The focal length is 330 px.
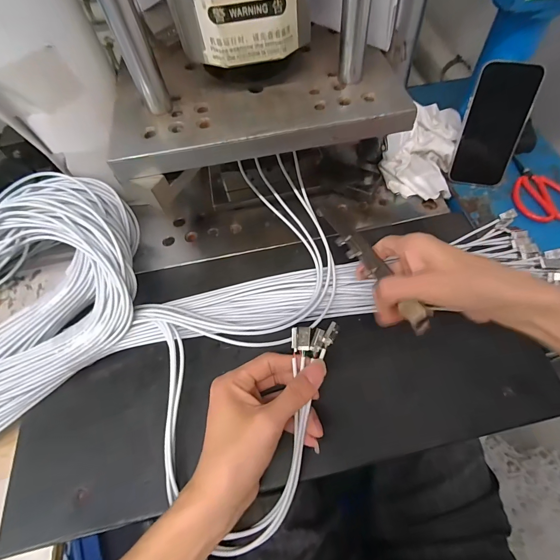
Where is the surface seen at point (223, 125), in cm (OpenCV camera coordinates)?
(-5.1, -14.5, 30.7)

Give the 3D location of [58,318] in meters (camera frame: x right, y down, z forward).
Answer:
(-0.239, 0.040, 0.376)

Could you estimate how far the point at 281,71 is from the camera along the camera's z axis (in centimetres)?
33.7

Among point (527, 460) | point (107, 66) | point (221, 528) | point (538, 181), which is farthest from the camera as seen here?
point (527, 460)

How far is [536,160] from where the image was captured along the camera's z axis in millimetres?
469

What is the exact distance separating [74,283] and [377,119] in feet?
1.170

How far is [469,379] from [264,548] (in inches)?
12.75

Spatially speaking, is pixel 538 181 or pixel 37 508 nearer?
pixel 37 508

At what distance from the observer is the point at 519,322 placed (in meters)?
0.259

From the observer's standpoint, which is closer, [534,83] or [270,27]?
[270,27]

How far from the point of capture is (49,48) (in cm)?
29.9

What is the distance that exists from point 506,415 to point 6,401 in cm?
49.8

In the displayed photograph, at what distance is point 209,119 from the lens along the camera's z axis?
0.310 m

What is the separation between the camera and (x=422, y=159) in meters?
0.455

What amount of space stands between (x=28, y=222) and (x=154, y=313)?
0.523 ft

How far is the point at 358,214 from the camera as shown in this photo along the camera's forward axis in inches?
17.60

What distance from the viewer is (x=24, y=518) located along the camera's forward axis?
12.44 inches

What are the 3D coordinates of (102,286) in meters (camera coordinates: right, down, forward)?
(-0.183, 0.006, 0.357)

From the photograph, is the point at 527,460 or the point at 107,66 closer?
the point at 107,66

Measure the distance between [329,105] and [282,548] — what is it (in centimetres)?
51.8

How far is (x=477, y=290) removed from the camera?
0.817ft

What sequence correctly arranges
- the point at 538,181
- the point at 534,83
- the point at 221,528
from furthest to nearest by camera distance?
the point at 538,181
the point at 534,83
the point at 221,528

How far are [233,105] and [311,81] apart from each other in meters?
0.083
